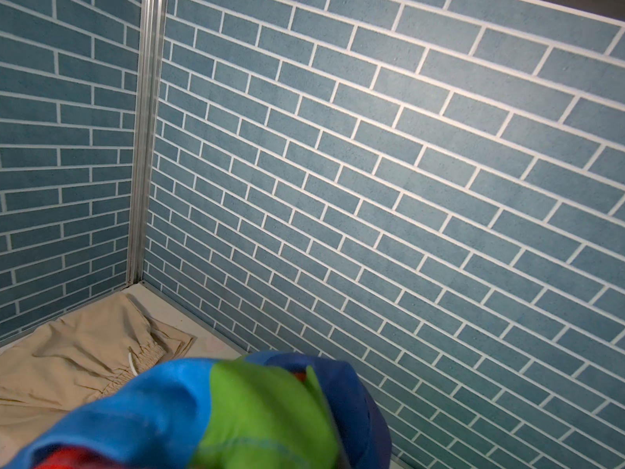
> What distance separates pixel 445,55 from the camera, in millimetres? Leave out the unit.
444
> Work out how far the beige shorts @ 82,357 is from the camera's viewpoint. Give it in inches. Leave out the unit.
21.8
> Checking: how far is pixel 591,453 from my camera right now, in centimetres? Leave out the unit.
49.7
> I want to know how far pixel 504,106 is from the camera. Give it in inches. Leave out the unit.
17.1
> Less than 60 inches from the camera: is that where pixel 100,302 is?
yes
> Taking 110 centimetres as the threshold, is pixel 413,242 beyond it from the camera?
no
